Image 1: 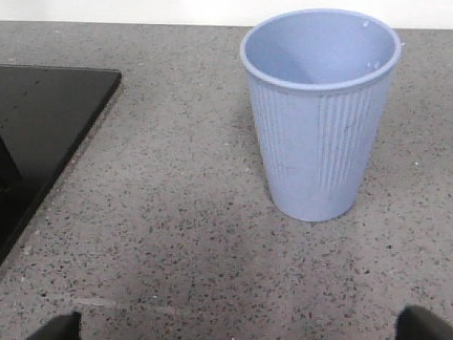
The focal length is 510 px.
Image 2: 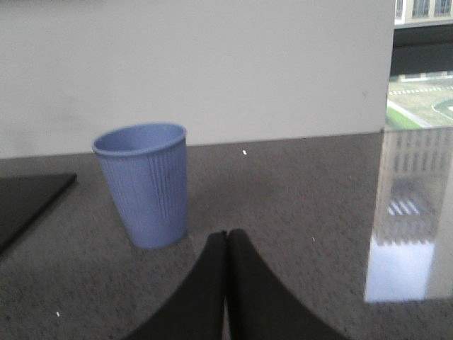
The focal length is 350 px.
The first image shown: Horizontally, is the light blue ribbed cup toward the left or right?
right
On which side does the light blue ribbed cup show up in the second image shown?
left
